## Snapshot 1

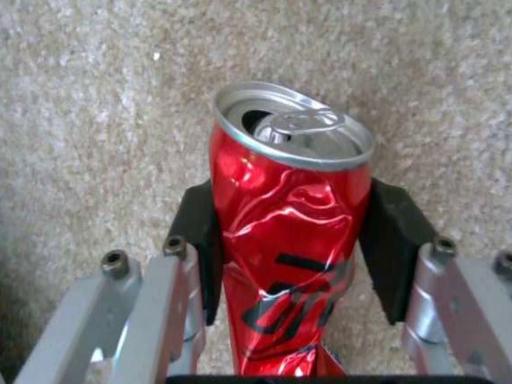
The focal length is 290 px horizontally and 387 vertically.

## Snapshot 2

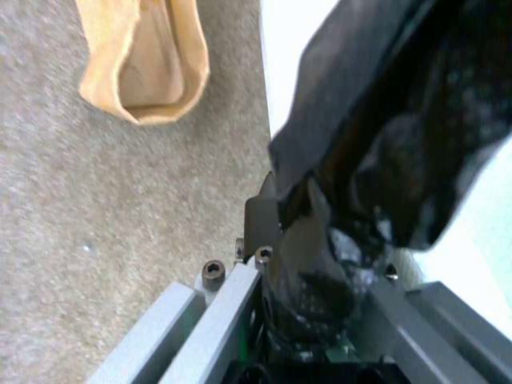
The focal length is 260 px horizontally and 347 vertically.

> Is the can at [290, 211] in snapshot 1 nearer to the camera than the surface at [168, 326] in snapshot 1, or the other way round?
The surface at [168, 326] in snapshot 1 is closer to the camera.
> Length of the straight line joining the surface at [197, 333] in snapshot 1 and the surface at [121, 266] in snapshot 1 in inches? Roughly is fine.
They're about 1 inch apart.
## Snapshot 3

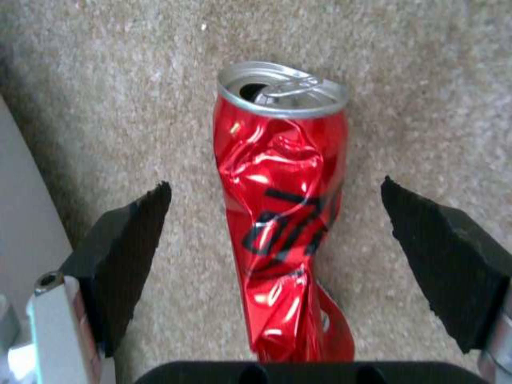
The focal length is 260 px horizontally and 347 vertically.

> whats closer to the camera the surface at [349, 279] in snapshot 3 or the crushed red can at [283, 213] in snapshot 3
Going with the crushed red can at [283, 213] in snapshot 3.
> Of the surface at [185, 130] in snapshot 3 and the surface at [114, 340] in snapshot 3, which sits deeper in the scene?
It's the surface at [185, 130] in snapshot 3.
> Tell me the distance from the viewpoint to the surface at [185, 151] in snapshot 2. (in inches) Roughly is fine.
About 10 inches.
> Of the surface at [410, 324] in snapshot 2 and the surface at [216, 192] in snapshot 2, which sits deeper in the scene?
The surface at [216, 192] in snapshot 2 is deeper.
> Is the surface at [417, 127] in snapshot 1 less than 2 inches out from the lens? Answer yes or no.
no
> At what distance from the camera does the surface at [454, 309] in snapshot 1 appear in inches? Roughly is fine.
Depth: 3 inches.
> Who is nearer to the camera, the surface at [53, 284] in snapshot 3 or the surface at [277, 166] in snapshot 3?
That's the surface at [53, 284] in snapshot 3.
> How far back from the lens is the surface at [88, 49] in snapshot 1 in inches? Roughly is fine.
Depth: 6 inches.
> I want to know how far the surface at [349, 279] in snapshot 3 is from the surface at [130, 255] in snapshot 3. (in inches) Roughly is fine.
About 5 inches apart.
